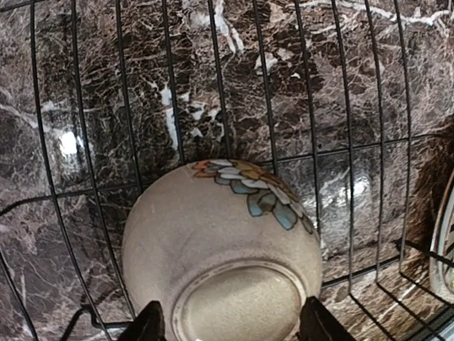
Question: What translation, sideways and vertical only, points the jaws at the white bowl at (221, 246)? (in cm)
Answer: 0.5 to the left and 1.4 up

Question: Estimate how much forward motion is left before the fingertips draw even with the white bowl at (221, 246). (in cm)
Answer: 2.1

